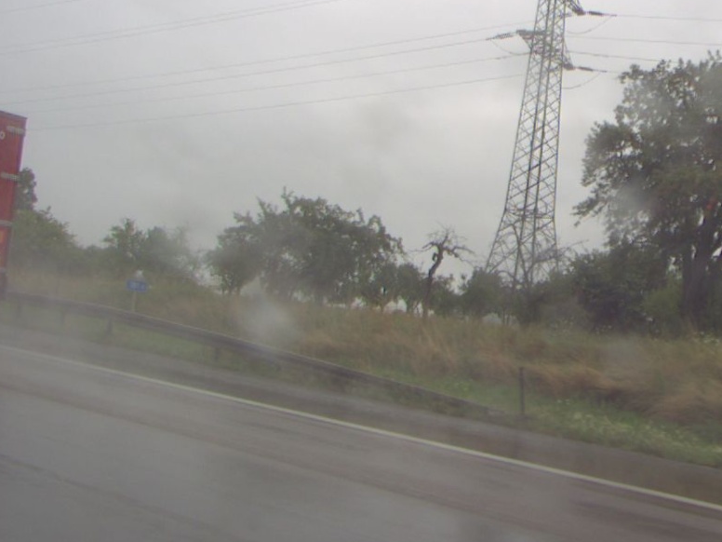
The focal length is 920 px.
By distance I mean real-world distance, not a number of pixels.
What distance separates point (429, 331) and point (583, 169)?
21.0 meters

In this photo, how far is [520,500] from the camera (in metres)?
8.09

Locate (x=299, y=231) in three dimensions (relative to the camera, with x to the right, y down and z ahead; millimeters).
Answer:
(-2630, -1685, 43662)

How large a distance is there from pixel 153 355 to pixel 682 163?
22811 mm

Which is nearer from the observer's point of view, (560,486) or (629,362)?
(560,486)

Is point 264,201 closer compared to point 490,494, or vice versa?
point 490,494

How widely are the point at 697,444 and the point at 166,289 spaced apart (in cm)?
1867

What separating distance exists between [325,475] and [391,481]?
1.99 ft

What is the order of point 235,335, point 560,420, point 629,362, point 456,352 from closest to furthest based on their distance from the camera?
point 560,420, point 629,362, point 456,352, point 235,335

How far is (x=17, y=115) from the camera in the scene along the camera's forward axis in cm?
1691

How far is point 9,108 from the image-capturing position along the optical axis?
1681cm

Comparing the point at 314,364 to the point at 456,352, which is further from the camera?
the point at 456,352

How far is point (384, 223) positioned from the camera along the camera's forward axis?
45884 millimetres

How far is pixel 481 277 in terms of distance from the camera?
53089mm

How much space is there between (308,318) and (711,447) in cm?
1264

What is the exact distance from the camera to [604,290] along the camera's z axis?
204ft

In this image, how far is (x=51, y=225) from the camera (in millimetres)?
17282

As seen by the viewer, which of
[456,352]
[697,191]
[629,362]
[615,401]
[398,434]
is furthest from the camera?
[697,191]

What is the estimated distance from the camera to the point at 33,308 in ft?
56.3

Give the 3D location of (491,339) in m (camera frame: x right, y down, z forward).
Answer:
(3.18, 1.58, 22.13)

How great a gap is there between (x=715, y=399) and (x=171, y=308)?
627 inches

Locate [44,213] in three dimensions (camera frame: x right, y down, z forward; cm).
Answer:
(-519, -88, 1716)

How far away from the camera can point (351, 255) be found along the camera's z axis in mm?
44320
